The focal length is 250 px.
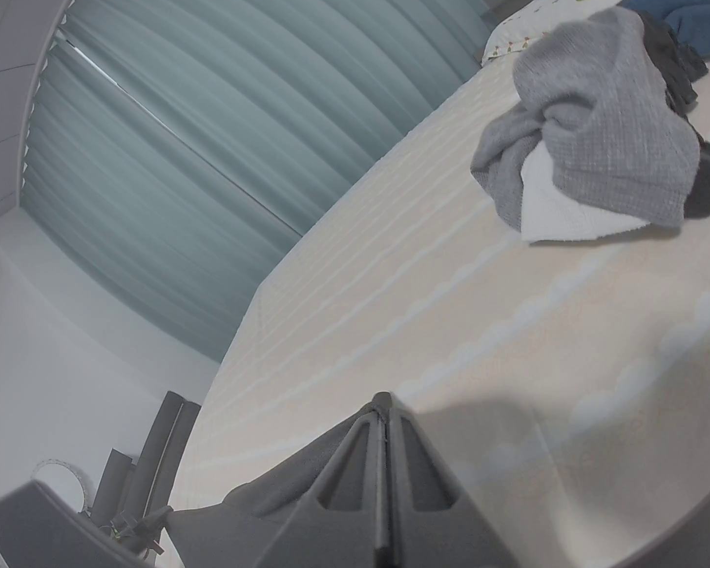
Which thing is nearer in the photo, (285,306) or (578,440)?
(578,440)

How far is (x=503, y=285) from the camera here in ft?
0.586

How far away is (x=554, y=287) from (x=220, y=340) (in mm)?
2360

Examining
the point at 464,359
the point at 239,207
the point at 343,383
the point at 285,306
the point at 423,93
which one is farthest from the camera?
the point at 239,207

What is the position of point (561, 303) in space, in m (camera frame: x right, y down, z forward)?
(0.134, 0.013, 0.132)

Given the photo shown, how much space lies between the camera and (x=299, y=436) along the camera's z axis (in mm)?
272

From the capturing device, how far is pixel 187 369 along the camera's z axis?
1.991 metres

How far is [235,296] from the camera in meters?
1.760

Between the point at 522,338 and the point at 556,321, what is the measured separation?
25 mm

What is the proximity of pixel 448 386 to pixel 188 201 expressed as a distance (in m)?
1.665

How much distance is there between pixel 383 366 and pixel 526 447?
0.148 metres

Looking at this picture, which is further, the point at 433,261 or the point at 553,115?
the point at 433,261

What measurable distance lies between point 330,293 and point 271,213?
110.7 centimetres

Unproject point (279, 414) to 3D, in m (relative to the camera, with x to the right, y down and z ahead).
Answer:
(-0.114, 0.190, 0.342)

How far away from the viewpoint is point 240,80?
0.967 meters

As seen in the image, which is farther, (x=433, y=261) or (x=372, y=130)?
(x=372, y=130)

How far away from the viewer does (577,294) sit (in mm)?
126

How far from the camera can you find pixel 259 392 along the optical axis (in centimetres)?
44.9

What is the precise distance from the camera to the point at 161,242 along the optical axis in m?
1.474

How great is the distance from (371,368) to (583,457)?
0.192 meters

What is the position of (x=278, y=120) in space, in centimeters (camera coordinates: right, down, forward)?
(-39.0, -79.4, 109.1)

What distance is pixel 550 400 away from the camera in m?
0.108

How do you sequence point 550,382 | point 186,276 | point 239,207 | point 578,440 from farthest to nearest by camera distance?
1. point 186,276
2. point 239,207
3. point 550,382
4. point 578,440
